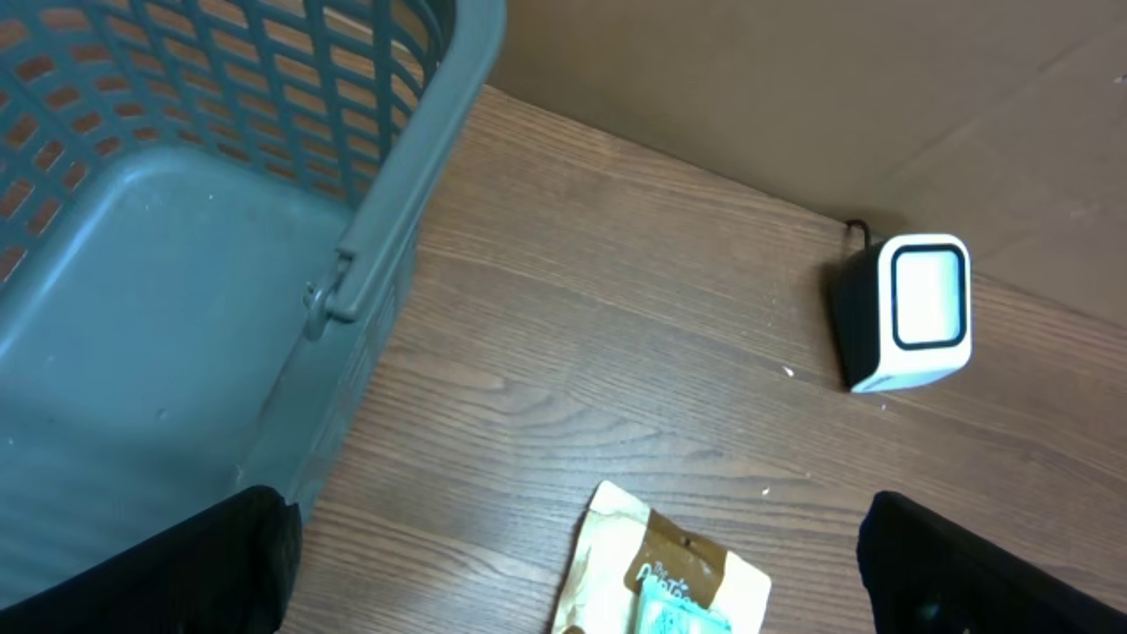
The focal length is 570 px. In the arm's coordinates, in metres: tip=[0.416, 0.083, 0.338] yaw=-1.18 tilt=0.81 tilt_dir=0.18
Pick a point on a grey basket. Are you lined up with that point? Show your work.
Grey basket: at (229, 131)
Where the gripper would land if lowered straight down: (461, 514)
Error right in the picture ≈ -0.178 m
Error up in the picture ≈ 0.246 m
Picture right, in the arm's axes = (cos(yaw), sin(yaw)) = (cos(-1.18), sin(-1.18)) = (0.381, -0.925)
Picture up, in the arm's axes = (-sin(yaw), cos(yaw)) = (0.925, 0.381)
Move = error right × picture right + error up × picture up = -0.178 × (0.381, -0.925) + 0.246 × (0.925, 0.381) = (0.160, 0.258) m
Target = tip + move = (0.416, 0.083) + (0.160, 0.258) = (0.576, 0.341) m
Length of the move = √(0.160² + 0.258²) = 0.304 m
Lined up (within 0.02 m)? 0.304 ≥ 0.02, so no
